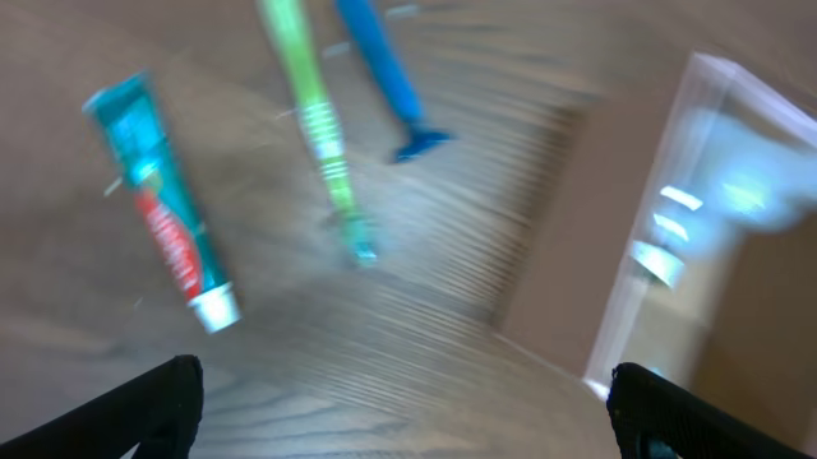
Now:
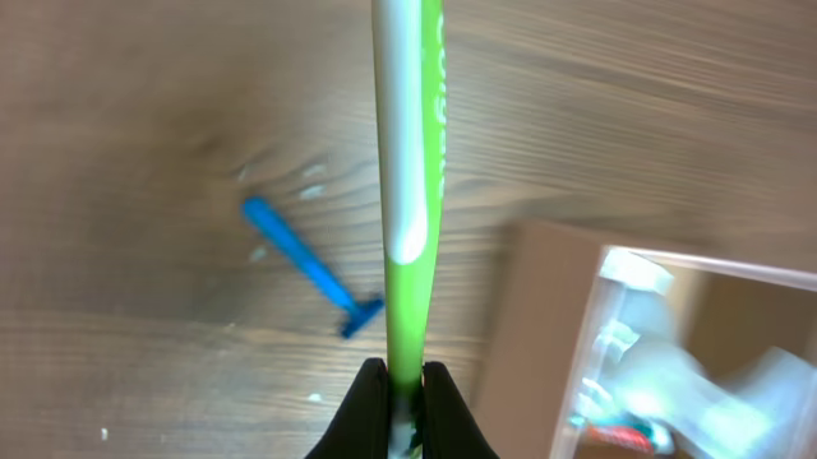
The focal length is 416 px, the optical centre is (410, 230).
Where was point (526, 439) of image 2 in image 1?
[592, 272]
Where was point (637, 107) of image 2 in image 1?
[692, 45]
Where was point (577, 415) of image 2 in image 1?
[659, 227]
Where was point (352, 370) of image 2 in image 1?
[395, 210]
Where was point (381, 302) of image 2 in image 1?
[440, 143]
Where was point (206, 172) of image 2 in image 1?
out of view
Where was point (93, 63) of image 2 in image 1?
out of view
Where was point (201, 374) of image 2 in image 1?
[237, 157]
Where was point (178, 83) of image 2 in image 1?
out of view
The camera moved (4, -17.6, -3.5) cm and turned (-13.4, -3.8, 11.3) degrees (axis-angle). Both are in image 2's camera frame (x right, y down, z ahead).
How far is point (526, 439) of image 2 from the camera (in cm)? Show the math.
In image 1: (592, 272)
Lens distortion: small
Corrected for the turn = (592, 272) rotated by (13.4, 3.8, -11.3) degrees = (624, 133)
Shift in y = 133 - 439 = -306 px
Pixels from centre = 133 - 230 = -97 px
Depth = (focal length * move down - pixels from centre * move ahead) / shift = (416 * (-17.6) - (-97) * (-3.5)) / (-306) = (-7321.6 - 339.5) / (-306) = -7661.1 / (-306) = 25.0 cm
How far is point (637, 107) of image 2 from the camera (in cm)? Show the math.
In image 1: (692, 45)
Lens distortion: small
Corrected for the turn = (692, 45) rotated by (13.4, 3.8, -11.3) degrees = (726, -173)
Shift in y = -173 - 107 = -280 px
Pixels from centre = -173 - 230 = -403 px
Depth = (focal length * move down - pixels from centre * move ahead) / shift = (416 * (-17.6) - (-403) * (-3.5)) / (-280) = (-7321.6 - 1410.5) / (-280) = -8732.1 / (-280) = 31.2 cm
